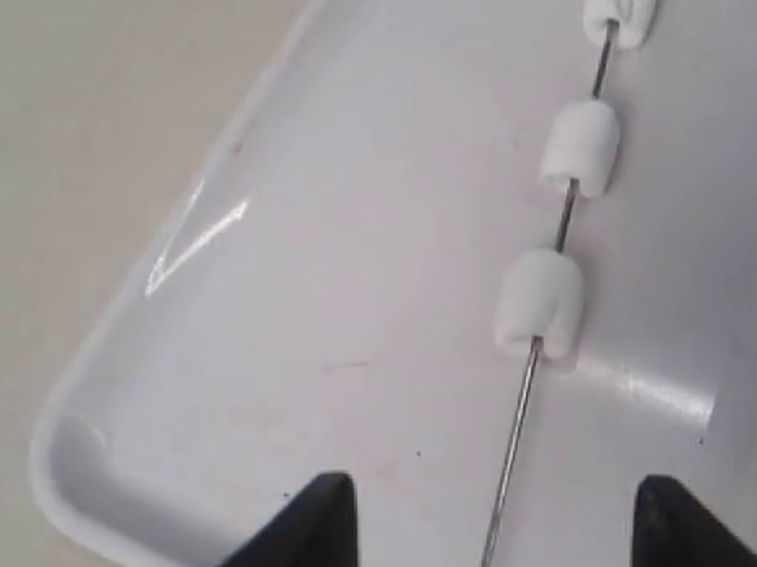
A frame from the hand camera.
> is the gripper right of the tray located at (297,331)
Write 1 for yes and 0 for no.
1
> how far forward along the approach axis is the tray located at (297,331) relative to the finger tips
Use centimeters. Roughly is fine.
12
